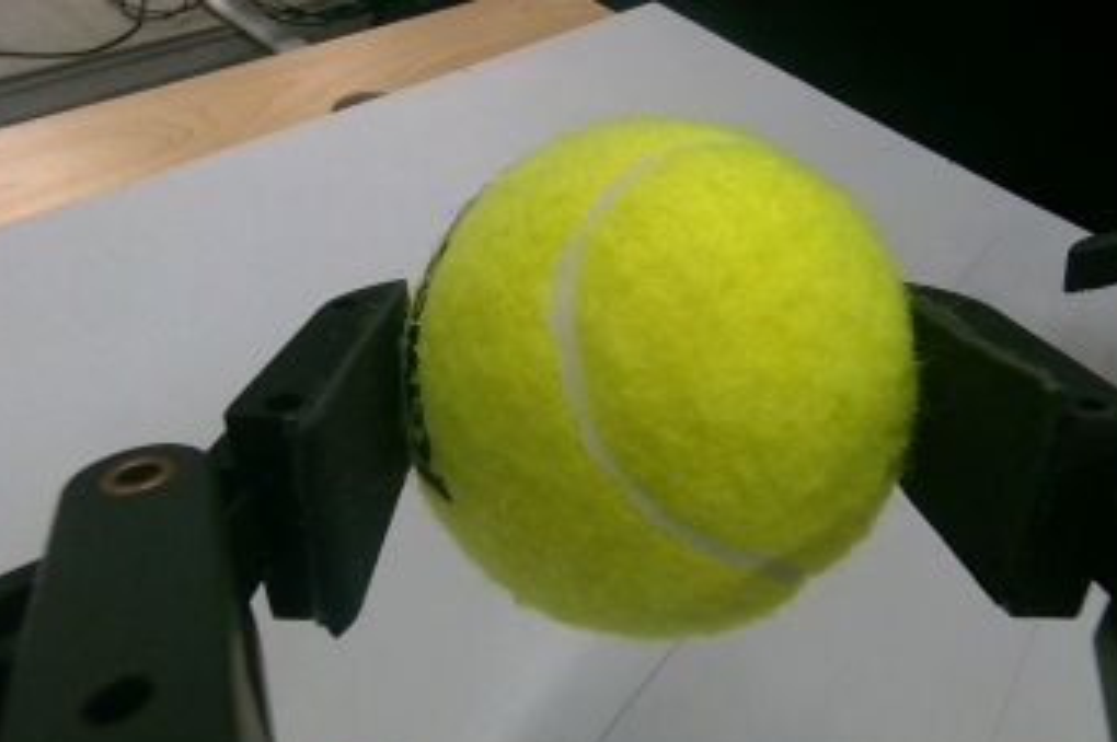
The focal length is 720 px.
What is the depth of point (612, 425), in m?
0.079
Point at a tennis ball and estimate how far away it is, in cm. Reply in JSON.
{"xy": [661, 372], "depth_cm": 7.8}
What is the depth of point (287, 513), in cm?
7.7
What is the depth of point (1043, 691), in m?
0.237
